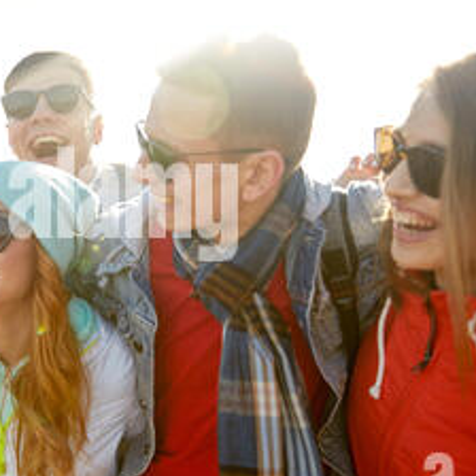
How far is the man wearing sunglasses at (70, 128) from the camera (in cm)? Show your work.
Edges: (36, 51), (105, 206)
Real size ≈ 32.4 cm
Size in pixels = sqrt((105 - 36)^2 + (206 - 51)^2) = 170 px
Focal length ≈ 800 px
Distance = focal length * real size / size in pixels = 800 * 32.4 / 170 = 152.5 cm
